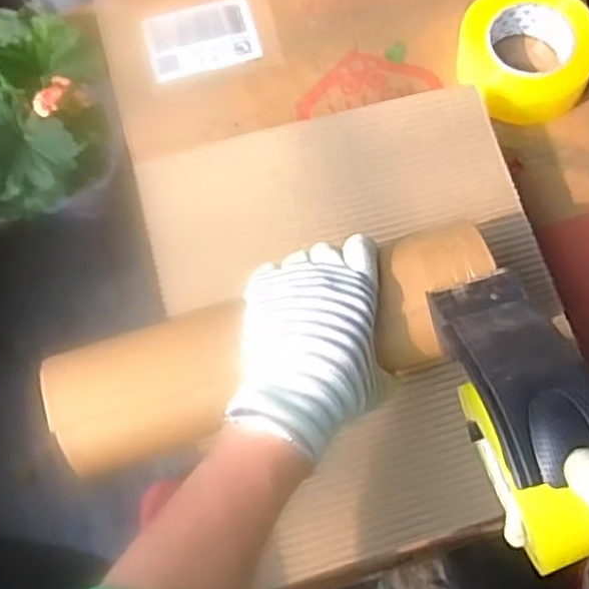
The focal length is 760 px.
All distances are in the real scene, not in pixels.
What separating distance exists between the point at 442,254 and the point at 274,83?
0.348m

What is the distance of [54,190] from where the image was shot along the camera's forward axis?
85.5cm

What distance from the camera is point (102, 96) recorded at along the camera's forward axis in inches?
33.32

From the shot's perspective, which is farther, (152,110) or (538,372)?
(152,110)

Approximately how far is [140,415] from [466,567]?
0.487 meters

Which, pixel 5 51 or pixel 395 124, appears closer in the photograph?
pixel 395 124

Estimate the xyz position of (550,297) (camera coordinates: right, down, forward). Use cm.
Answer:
(20.9, 0.2, 59.7)

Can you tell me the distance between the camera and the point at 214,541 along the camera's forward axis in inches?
15.18

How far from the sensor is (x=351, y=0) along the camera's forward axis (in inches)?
31.44

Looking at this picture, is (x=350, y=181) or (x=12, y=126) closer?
(x=350, y=181)

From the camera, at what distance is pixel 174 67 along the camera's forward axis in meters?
0.773

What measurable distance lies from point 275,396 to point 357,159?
273 mm

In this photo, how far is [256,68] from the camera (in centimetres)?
78.0

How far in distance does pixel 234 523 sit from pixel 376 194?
0.332m

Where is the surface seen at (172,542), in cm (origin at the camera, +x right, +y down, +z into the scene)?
(-5.7, 12.1, 38.4)

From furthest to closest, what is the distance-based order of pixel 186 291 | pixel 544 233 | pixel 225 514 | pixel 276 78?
pixel 276 78
pixel 544 233
pixel 186 291
pixel 225 514

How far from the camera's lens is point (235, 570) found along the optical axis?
1.272 ft

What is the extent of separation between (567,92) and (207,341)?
1.398 feet

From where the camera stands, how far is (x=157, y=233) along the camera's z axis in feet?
2.118

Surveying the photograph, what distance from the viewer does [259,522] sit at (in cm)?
40.1

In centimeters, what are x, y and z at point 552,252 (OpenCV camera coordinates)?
(24.6, -3.9, 69.7)

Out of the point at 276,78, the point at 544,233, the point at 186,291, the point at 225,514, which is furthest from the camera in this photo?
the point at 276,78

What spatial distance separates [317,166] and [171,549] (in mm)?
357
